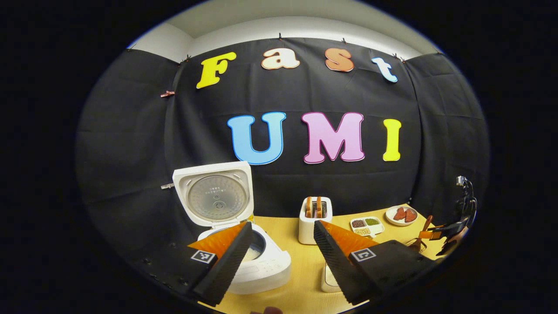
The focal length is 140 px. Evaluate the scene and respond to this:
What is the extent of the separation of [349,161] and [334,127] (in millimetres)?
225

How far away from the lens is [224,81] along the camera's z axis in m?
0.708

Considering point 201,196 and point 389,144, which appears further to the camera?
point 389,144

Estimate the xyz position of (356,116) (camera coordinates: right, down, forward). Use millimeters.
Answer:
(435, -274, 673)

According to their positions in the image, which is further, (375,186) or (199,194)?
(375,186)

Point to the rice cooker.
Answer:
[247, 259]

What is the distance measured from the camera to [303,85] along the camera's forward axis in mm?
681

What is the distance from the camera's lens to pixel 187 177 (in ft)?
1.067

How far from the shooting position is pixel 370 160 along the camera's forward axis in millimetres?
688

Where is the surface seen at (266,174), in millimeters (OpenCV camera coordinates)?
(-73, 96, 752)

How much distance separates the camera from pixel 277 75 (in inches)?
26.96

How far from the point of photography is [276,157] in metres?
0.744

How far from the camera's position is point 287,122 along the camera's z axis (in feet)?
2.354

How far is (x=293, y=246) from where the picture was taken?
47.2 centimetres

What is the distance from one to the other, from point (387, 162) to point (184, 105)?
1396 millimetres

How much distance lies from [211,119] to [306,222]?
793mm

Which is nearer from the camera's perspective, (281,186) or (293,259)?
(293,259)

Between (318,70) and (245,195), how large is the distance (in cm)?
84.8
